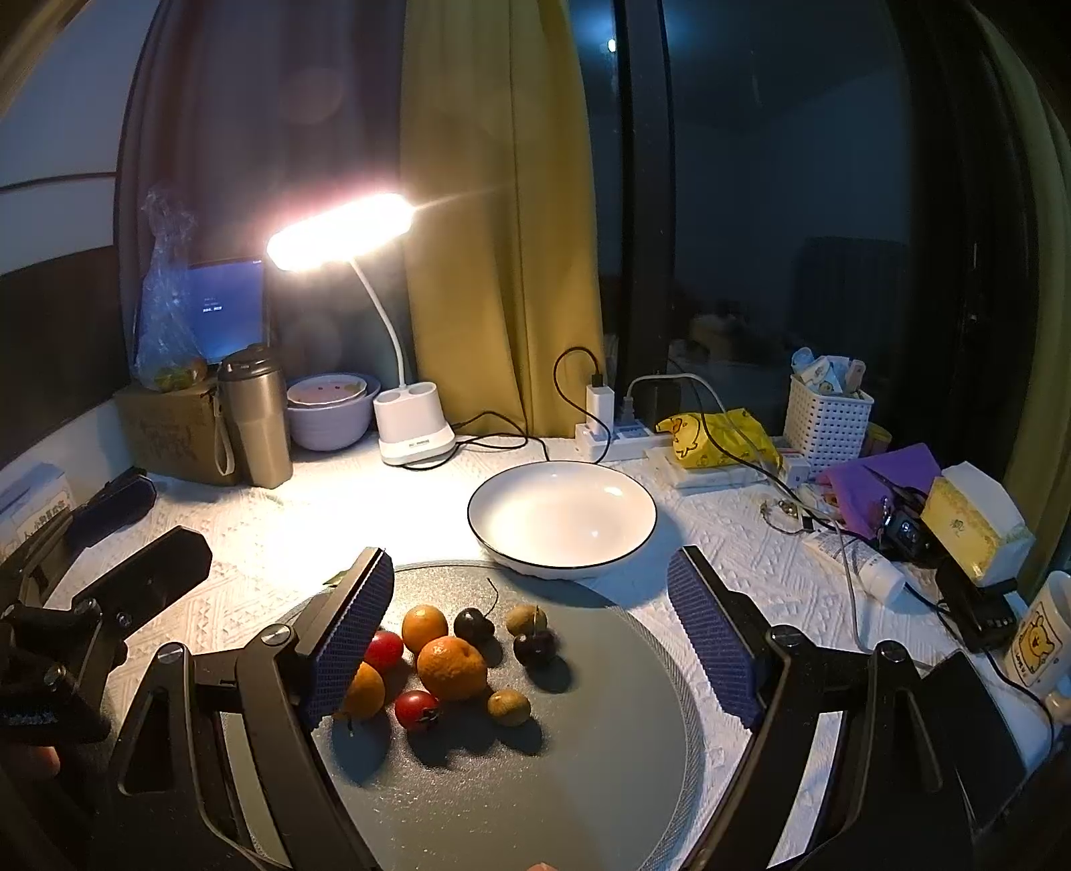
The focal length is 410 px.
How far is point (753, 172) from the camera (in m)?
0.48
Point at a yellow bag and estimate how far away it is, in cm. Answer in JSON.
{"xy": [693, 449], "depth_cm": 45.3}
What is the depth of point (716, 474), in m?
0.45
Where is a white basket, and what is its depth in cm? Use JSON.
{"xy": [823, 427], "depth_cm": 41.9}
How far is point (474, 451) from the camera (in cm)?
55.5
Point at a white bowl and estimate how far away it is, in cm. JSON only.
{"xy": [559, 518], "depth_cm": 40.6}
